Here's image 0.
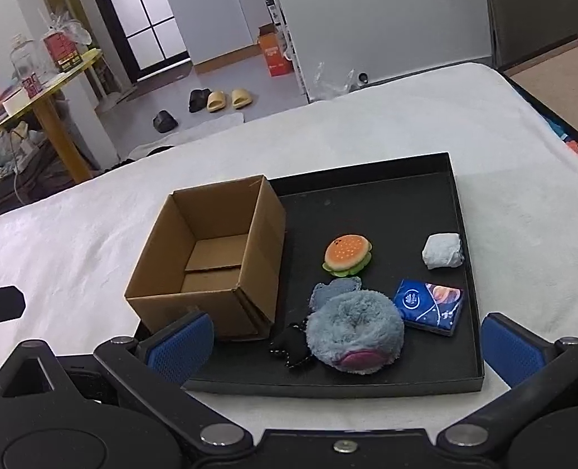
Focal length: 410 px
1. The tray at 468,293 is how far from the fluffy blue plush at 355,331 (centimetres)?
It comes to 13.8 cm.
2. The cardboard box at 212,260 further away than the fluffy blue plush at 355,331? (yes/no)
Yes.
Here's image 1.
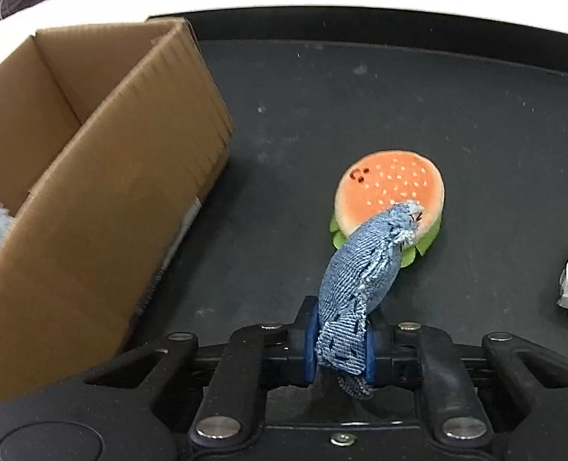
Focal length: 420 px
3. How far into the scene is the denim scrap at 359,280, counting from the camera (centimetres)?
Around 11.4 cm.
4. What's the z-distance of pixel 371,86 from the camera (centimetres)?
It's roughly 26.5 cm from the lens.
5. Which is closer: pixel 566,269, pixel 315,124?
Pixel 566,269 is the nearer one.
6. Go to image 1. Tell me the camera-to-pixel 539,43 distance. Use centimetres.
Its depth is about 22.7 cm.
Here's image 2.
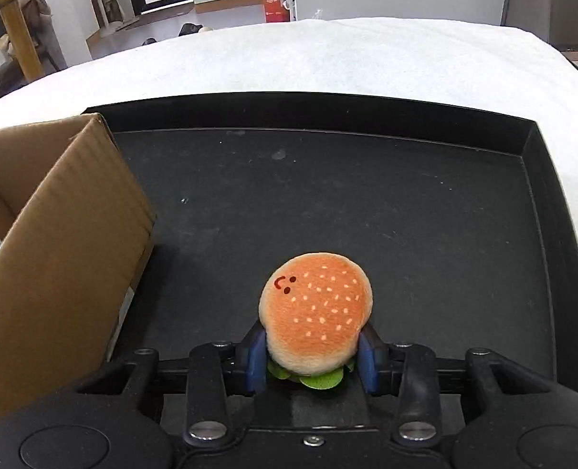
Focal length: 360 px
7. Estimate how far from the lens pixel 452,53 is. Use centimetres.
The camera is 37.2 cm from pixel 452,53.
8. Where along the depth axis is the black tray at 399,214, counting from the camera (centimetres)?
20.7 cm.
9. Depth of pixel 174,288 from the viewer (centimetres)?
Roughly 19.5 cm.
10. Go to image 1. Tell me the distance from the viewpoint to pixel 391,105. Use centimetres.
25.0 cm, roughly.
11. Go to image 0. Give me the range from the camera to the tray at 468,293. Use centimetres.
Close to 42.7 cm.
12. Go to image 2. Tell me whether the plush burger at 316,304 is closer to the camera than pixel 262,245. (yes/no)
Yes.
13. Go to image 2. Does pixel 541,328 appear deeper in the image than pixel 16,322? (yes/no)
Yes.
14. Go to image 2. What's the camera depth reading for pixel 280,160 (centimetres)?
Its depth is about 25.2 cm.
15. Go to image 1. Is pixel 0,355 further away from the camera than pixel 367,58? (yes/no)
No.
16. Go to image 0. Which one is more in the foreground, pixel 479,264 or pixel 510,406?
Pixel 510,406 is closer.
